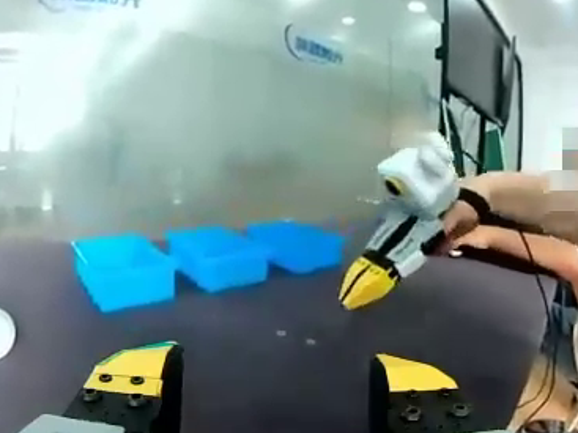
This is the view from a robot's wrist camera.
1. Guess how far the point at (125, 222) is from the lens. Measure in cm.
66.0 cm
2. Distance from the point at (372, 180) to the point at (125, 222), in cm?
86.8 cm
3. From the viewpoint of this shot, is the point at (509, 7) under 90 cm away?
no
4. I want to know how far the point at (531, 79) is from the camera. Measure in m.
2.436 m
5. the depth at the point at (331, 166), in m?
1.044 m
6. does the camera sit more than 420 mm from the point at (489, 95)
yes
